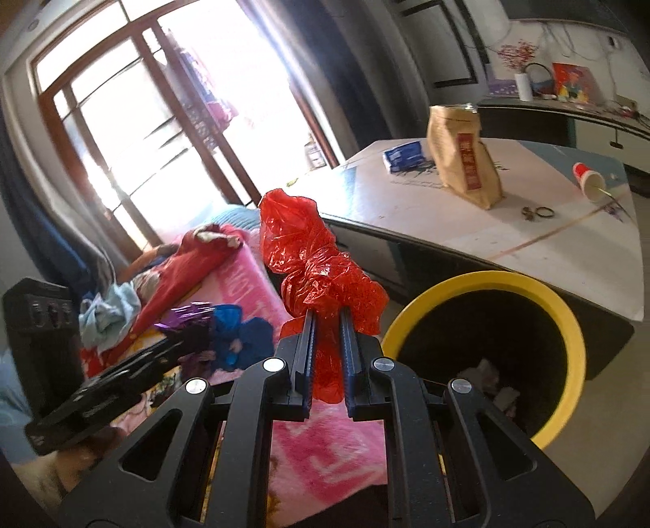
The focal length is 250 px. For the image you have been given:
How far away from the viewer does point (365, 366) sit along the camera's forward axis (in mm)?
80

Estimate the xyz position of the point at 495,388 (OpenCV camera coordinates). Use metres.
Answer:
(0.328, 0.251, 0.353)

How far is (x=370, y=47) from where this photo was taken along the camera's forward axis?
1480mm

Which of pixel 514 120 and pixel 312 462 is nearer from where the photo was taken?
pixel 312 462

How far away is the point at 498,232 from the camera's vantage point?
45.3 centimetres

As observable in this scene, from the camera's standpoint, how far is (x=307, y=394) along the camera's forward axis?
0.070 m

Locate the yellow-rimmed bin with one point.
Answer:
[569,325]

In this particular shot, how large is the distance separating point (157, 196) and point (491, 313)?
1855mm

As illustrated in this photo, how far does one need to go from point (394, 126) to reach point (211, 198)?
1.588m

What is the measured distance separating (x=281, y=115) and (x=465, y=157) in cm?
244.1

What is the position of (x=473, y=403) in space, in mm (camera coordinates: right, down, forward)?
(44, 43, 56)

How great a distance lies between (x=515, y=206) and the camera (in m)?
0.474

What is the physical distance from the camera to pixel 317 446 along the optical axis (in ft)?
0.623

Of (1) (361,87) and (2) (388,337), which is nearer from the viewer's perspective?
(2) (388,337)

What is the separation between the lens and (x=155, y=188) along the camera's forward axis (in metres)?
1.382

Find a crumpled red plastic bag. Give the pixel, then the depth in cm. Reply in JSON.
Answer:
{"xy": [317, 260], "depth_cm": 14.5}

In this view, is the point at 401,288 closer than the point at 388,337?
No

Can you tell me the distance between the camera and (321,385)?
113 millimetres

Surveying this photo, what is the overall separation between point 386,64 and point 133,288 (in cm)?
220.7
